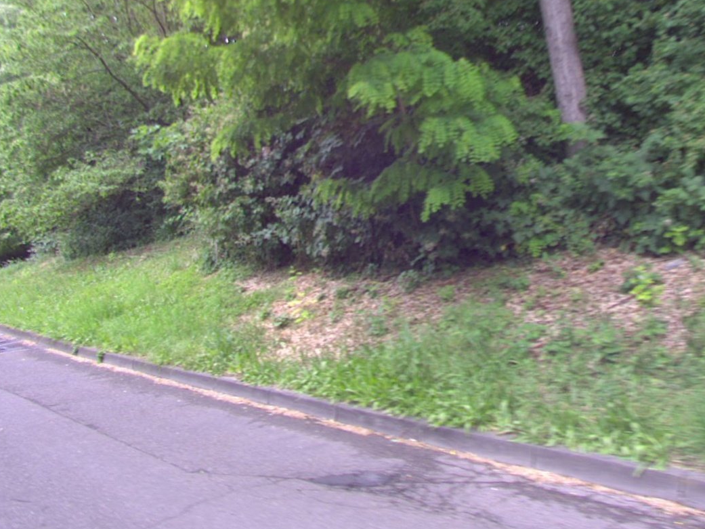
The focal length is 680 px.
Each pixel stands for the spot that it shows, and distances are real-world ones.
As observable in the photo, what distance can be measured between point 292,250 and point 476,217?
455cm

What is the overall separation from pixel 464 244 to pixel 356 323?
5.19 feet

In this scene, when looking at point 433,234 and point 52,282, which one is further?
point 52,282

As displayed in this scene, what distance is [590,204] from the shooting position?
7651mm

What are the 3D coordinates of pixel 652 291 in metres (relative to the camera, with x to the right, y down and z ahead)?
(2.76, 0.24, 6.05)

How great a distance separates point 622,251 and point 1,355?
9.50 m

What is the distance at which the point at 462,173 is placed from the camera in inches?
312

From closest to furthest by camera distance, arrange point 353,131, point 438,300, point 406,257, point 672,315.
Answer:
point 672,315 < point 438,300 < point 406,257 < point 353,131

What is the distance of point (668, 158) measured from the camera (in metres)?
7.32

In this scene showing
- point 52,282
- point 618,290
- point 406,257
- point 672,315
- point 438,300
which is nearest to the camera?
point 672,315

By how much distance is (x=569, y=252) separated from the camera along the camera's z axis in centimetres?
758

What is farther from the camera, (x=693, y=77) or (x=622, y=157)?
(x=622, y=157)

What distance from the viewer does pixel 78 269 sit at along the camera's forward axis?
20.2 m

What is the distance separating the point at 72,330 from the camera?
37.1 ft

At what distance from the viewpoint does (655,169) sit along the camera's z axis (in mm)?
6744

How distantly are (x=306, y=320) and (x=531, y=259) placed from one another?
9.13 feet

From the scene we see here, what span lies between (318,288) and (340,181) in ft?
5.10

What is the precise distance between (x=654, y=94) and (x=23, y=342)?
11047mm

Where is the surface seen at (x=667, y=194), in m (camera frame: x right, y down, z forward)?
(3.31, -0.72, 6.85)

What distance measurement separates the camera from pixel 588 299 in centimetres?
647

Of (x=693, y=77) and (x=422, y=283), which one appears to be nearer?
(x=693, y=77)

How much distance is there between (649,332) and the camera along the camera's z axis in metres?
5.50

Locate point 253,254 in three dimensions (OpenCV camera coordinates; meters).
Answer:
(-1.77, -0.18, 12.46)
